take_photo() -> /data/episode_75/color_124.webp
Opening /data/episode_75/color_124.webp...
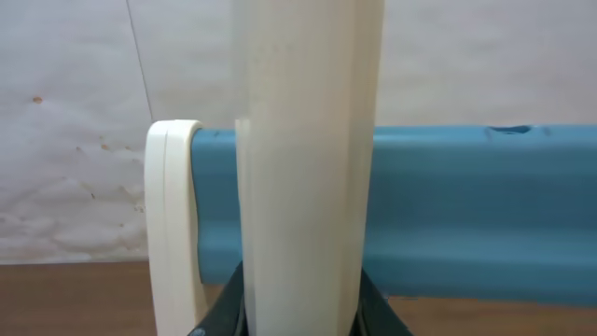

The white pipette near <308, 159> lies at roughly six centimetres from the camera.
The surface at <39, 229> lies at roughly forty-six centimetres from the camera.
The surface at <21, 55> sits thirty-seven centimetres from the camera.
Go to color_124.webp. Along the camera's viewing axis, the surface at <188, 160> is thirteen centimetres out.
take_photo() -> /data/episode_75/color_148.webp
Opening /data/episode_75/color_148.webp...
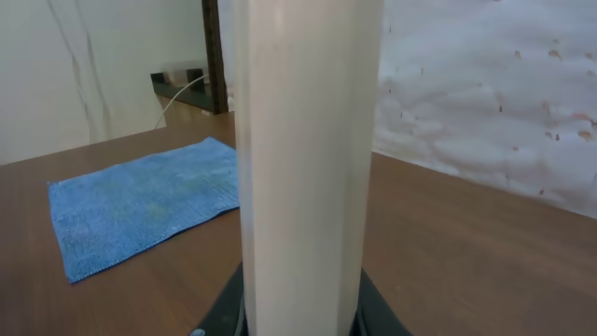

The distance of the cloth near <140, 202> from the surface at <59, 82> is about one hundred eight centimetres.
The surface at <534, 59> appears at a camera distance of thirty-seven centimetres.
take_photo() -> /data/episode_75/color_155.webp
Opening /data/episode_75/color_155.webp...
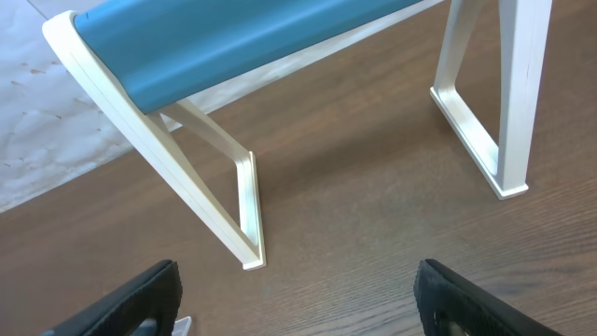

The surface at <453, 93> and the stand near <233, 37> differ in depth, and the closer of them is the stand near <233, 37>.
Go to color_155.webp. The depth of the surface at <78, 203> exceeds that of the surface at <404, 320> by twenty-five centimetres.
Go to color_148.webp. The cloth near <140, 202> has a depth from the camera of forty-five centimetres.
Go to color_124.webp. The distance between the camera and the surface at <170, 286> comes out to fourteen centimetres.
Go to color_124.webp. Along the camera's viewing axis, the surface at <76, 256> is forty-eight centimetres out.
